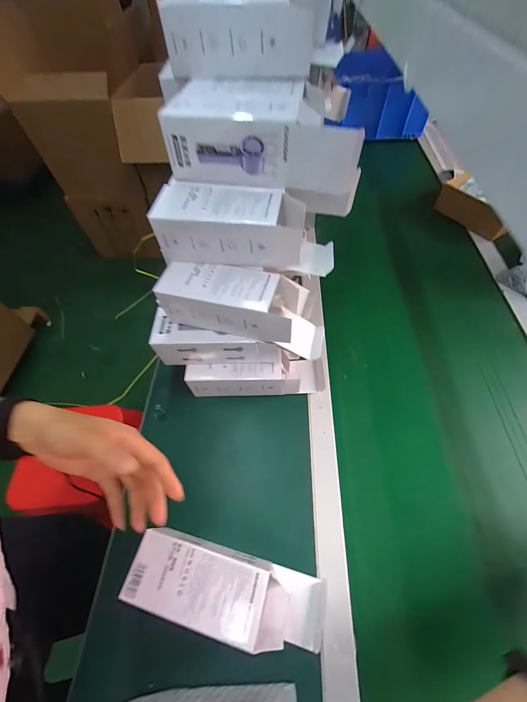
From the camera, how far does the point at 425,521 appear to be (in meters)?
0.499

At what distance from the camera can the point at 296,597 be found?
368 millimetres

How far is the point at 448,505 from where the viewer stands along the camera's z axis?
1.621ft

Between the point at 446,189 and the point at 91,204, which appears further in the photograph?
the point at 91,204

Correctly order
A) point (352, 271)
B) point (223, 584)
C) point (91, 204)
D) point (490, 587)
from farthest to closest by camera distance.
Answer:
point (91, 204), point (352, 271), point (490, 587), point (223, 584)

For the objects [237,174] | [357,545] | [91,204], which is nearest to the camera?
[237,174]

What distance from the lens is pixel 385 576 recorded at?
0.473 m

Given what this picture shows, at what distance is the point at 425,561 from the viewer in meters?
0.466

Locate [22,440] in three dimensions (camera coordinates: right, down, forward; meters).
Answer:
(-0.242, 0.090, 0.283)

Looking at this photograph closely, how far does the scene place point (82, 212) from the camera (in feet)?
4.996

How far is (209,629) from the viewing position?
307 millimetres

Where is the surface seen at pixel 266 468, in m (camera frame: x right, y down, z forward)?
(0.007, 0.246, 0.586)

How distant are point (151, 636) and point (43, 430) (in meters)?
0.414

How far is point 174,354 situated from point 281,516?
384mm

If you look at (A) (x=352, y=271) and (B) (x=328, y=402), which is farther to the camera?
(A) (x=352, y=271)

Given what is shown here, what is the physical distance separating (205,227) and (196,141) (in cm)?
10.6

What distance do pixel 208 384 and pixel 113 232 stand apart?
149.1 centimetres

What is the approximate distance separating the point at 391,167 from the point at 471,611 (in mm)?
1031

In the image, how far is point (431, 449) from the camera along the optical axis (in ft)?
1.781

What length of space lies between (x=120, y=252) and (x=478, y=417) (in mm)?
1849

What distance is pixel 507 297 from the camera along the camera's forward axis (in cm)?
62.8

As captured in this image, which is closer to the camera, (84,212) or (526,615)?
(526,615)

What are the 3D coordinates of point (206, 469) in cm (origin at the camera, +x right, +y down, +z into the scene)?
(-11.7, 24.5, 57.9)
